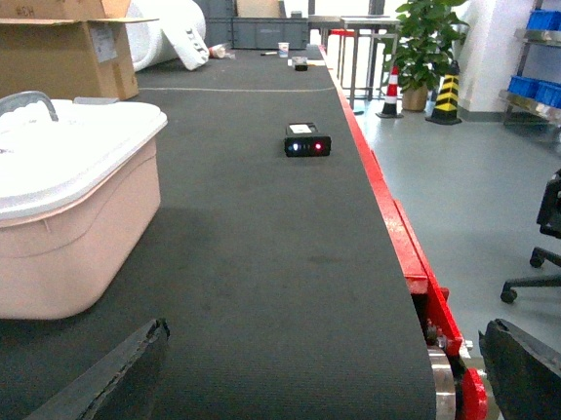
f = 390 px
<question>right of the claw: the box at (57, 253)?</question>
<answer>nope</answer>
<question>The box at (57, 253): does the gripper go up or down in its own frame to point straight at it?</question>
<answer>down</answer>
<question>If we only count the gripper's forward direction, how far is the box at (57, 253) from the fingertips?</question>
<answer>0.217 m</answer>
